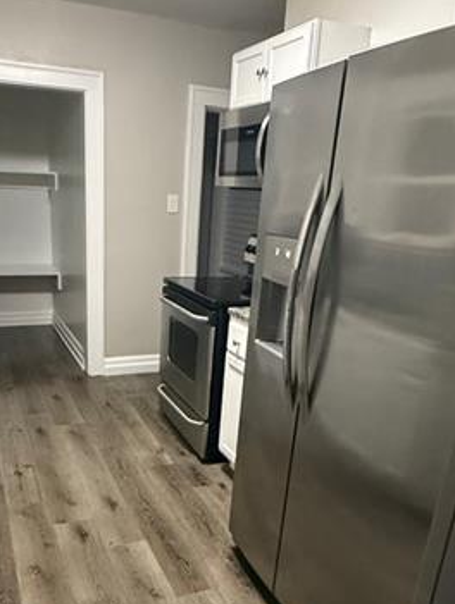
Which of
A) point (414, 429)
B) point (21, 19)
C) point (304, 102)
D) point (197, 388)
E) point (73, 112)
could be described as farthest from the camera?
point (73, 112)

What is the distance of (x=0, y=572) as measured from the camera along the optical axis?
182 cm

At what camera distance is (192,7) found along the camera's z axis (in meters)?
3.55

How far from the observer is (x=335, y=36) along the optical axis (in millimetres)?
2573

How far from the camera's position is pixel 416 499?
4.18ft

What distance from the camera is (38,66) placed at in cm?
343

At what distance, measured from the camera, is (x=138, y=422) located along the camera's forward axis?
325 cm

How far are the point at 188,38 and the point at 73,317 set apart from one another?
2261 mm

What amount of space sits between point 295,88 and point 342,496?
123cm

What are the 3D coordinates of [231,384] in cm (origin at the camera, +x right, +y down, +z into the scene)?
(1, 44, 261)

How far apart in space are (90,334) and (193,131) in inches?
65.4

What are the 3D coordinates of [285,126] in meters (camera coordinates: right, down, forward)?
(0.17, -0.53, 1.78)

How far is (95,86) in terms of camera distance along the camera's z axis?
3.62 meters

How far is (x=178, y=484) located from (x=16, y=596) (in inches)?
40.1

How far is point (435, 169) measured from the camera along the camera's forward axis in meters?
1.28

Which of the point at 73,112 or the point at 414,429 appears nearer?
the point at 414,429

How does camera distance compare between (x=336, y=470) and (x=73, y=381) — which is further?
(x=73, y=381)

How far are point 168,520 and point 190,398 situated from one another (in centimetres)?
77

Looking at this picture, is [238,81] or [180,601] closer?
[180,601]

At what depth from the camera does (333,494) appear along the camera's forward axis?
1.51 m

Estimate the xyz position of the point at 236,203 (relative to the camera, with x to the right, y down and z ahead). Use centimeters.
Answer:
(4, -60, 361)

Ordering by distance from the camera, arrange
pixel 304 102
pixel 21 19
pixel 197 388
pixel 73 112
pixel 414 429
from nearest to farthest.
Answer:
pixel 414 429
pixel 304 102
pixel 197 388
pixel 21 19
pixel 73 112

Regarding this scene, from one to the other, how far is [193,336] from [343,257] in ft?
4.81
